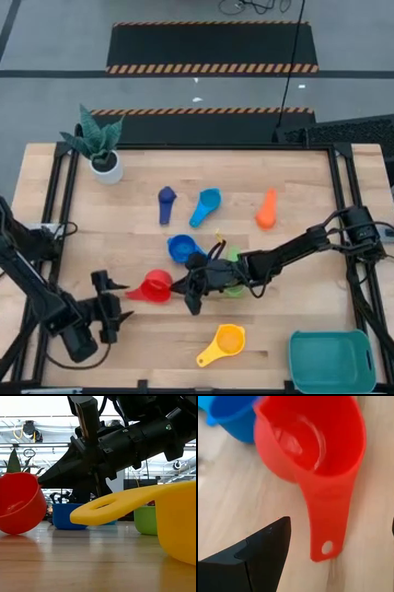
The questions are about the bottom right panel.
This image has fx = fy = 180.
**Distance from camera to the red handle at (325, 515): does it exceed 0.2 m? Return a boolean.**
False

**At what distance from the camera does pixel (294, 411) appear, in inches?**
Approximately 5.6 in.

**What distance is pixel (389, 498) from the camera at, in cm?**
Approximately 13.6 cm.

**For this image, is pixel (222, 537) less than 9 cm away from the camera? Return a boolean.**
False

